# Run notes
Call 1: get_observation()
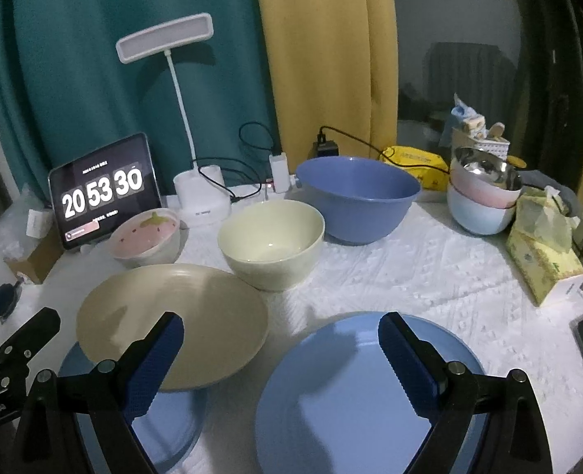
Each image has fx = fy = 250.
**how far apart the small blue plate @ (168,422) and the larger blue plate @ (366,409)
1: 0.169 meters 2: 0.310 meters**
1: 0.169 meters

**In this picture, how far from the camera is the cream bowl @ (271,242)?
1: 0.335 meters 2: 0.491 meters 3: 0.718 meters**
1: 0.335 meters

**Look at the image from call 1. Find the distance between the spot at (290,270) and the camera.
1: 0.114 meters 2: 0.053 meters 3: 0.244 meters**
3: 0.244 meters

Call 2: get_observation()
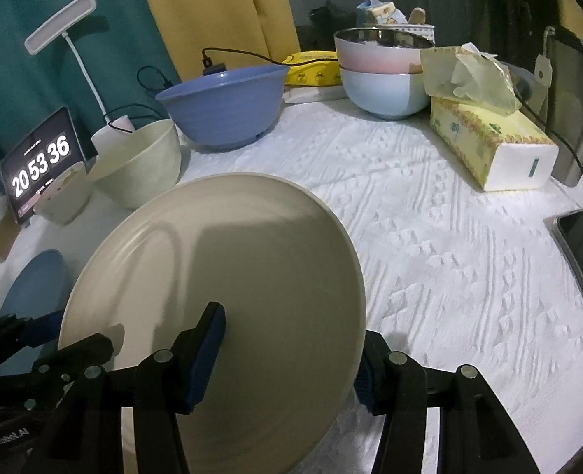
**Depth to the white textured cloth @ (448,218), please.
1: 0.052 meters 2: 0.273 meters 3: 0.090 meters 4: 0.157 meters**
4: 0.157 meters

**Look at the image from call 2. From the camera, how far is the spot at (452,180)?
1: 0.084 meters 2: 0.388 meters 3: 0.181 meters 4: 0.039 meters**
3: 0.181 meters

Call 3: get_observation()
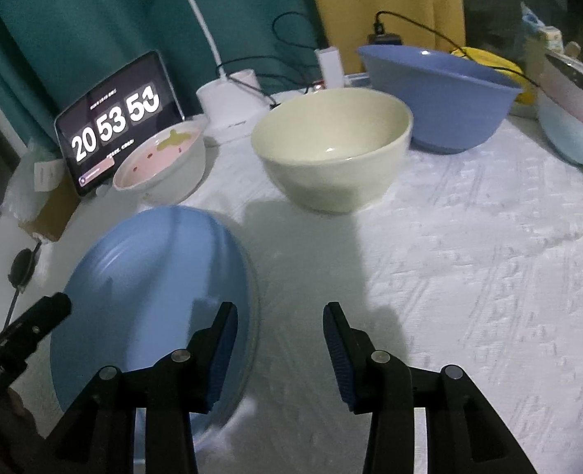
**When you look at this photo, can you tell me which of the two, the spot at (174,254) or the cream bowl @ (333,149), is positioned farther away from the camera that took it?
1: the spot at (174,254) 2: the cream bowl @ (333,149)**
2: the cream bowl @ (333,149)

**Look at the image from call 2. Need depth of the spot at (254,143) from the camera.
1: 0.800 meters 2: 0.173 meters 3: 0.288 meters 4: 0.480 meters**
3: 0.288 meters

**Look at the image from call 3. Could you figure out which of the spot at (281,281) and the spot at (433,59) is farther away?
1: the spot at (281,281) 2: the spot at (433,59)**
2: the spot at (433,59)

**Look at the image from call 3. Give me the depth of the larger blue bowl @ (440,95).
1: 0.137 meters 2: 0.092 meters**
1: 0.137 meters

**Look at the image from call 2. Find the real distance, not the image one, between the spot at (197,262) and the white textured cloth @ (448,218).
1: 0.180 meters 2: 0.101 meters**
1: 0.180 meters

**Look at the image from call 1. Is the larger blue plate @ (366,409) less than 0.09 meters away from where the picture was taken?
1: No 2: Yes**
1: No

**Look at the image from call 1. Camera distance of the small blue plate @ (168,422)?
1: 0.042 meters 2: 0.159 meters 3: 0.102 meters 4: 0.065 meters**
2: 0.159 meters

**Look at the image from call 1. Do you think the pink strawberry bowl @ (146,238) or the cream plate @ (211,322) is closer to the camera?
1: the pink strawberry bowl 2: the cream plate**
2: the cream plate

